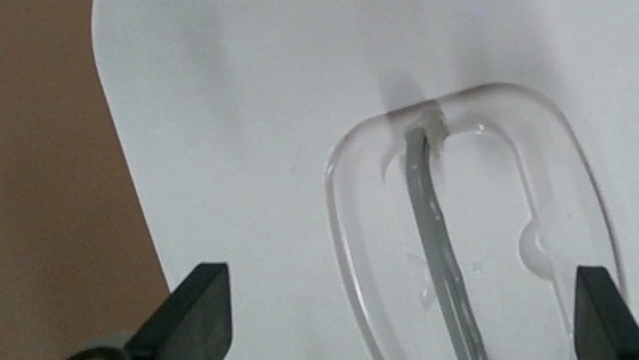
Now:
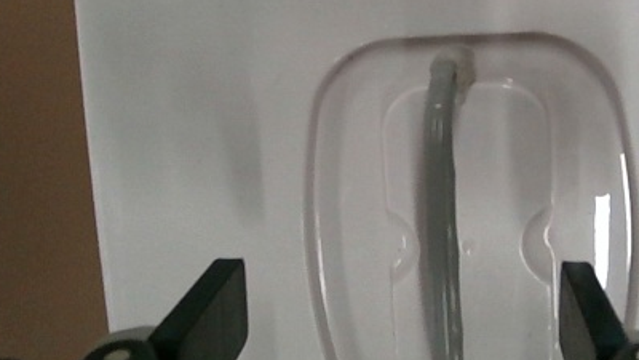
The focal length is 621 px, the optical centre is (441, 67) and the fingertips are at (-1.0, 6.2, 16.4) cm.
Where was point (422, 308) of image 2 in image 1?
[446, 327]
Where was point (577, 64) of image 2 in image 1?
[528, 100]
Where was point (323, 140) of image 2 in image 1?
[340, 208]
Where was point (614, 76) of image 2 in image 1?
[558, 104]
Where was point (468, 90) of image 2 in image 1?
[443, 143]
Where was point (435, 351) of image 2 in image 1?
out of view
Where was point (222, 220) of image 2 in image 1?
[275, 286]
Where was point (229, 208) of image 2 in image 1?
[277, 274]
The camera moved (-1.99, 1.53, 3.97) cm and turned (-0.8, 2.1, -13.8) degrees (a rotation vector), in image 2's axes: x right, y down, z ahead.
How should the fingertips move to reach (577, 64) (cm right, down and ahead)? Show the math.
Same point in image 1: (528, 100)
Lens distortion: small
Without the rotation = (528, 100) rotated by (0.8, -2.1, 13.8) degrees = (496, 108)
Disparity in x = 496 - 577 = -81 px
Pixels from centre = 496 - 441 = 55 px
Depth = (focal length · move right - pixels from centre · move ahead) / disparity = (621 · (-1.99) - 55 · 3.97) / (-81) = (-1235.79 - 218.35) / (-81) = -1454.14 / (-81) = 18.0 cm
Right of the camera = (x - centre x) · depth / focal length = (577 - 441) · 18.0 / 621 = 3.9 cm
Down from the camera = (y - centre y) · depth / focal length = (64 - 67) · 18.0 / 621 = -0.1 cm
Offset = (right, down, depth) - fingertips = (3.9, -0.1, 18.0) - (-1.0, 6.2, 16.4) = (4.9, -6.3, 1.6) cm
Between the fingers? no
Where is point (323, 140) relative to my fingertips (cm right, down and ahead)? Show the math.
Same point in image 1: (340, 208)
Lens distortion: small
Without the rotation = (340, 208) rotated by (0.8, -2.1, 13.8) degrees = (287, 169)
Disparity in x = 287 - 323 = -36 px
Pixels from centre = 287 - 441 = -154 px
Depth = (focal length · move right - pixels from centre · move ahead) / disparity = (621 · (-1.99) - (-154) · 3.97) / (-36) = (-1235.79 - (-611.38)) / (-36) = -624.41 / (-36) = 17.3 cm
Right of the camera = (x - centre x) · depth / focal length = (323 - 441) · 17.3 / 621 = -3.3 cm
Down from the camera = (y - centre y) · depth / focal length = (140 - 67) · 17.3 / 621 = 2.0 cm
Offset = (right, down, depth) - fingertips = (-3.3, 2.0, 17.3) - (-1.0, 6.2, 16.4) = (-2.3, -4.2, 0.9) cm
Between the fingers? no
